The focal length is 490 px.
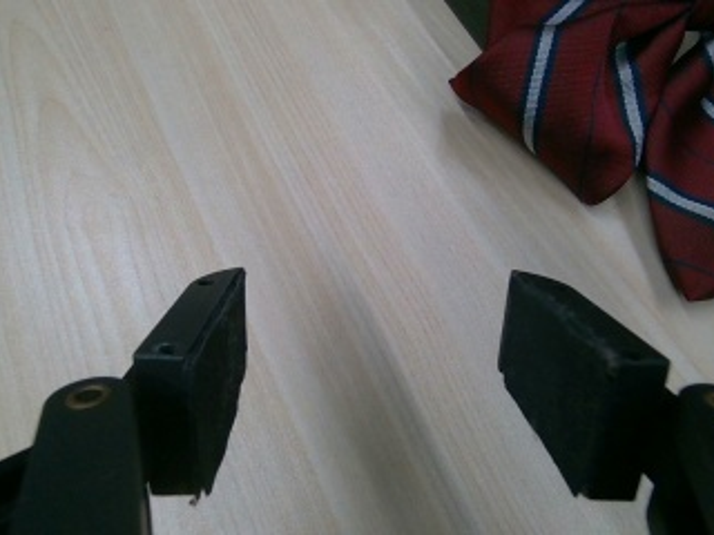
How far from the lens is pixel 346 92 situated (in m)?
0.18

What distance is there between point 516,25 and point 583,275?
8.3cm

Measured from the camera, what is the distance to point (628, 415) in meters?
0.07

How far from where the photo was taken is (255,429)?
0.15m

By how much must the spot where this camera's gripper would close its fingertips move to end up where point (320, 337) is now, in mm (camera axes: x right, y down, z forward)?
(-14, 17, 47)

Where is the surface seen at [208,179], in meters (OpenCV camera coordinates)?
(-0.054, -0.032, 0.174)

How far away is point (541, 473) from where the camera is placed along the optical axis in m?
0.15

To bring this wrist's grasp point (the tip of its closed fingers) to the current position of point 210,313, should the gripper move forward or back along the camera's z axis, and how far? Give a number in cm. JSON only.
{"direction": "back", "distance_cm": 3.3}

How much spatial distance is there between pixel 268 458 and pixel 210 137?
116mm

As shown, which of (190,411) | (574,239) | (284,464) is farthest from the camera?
(574,239)

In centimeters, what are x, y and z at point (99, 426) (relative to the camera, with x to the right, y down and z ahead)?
(-3.3, 2.0, 5.9)

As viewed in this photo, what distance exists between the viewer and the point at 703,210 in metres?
0.16

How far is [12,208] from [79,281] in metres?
0.04

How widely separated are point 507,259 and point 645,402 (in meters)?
0.10

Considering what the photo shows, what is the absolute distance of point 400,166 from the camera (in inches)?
6.96

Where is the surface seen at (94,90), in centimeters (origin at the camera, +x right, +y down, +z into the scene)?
(-10.3, -7.0, 18.4)

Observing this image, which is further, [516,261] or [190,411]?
[516,261]

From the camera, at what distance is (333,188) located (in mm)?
174

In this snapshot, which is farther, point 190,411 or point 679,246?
point 679,246

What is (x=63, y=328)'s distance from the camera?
158mm

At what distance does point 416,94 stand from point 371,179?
3.9cm

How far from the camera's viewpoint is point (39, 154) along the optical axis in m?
0.18

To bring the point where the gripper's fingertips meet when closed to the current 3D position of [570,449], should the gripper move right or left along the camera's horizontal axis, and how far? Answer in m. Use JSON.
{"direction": "right", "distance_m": 0.033}

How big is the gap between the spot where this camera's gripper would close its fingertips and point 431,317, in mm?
55

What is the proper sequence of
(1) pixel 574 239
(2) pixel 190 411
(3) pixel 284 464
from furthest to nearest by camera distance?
1. (1) pixel 574 239
2. (3) pixel 284 464
3. (2) pixel 190 411

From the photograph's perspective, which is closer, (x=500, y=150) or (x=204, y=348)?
(x=204, y=348)

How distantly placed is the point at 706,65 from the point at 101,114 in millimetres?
211
